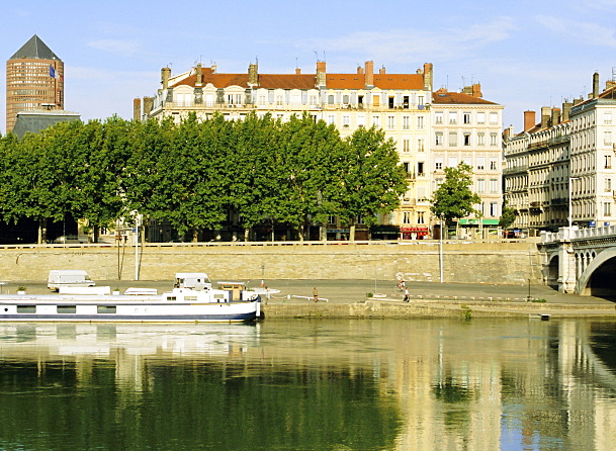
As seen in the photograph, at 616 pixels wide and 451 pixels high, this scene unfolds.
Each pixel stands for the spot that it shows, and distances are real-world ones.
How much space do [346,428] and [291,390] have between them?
349 inches

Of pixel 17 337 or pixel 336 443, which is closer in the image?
pixel 336 443

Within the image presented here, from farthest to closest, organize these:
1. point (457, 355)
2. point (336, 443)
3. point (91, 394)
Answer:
point (457, 355) > point (91, 394) > point (336, 443)

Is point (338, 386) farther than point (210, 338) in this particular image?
No

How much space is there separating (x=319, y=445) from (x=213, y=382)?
589 inches

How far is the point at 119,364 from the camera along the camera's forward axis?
63122 mm

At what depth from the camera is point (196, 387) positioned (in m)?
55.1

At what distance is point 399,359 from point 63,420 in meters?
22.6

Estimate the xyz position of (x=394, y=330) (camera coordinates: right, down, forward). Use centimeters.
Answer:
(553, 666, 7981)

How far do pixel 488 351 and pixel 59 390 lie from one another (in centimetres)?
2478

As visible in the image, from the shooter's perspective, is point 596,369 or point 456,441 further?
point 596,369

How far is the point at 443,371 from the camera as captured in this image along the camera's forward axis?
2380 inches

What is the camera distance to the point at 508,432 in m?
45.0

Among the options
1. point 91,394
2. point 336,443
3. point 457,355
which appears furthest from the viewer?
point 457,355

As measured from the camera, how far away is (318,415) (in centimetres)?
4835

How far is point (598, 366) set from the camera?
62.8 m

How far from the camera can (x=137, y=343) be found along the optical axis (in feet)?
239

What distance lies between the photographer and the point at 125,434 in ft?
145

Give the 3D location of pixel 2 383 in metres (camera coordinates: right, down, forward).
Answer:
(-13.71, 7.11, 56.56)

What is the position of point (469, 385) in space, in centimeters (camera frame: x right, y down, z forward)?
(726, 719, 5621)

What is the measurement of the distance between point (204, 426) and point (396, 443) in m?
7.32

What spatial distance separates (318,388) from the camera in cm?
5491

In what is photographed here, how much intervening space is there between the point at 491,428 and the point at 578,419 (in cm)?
432
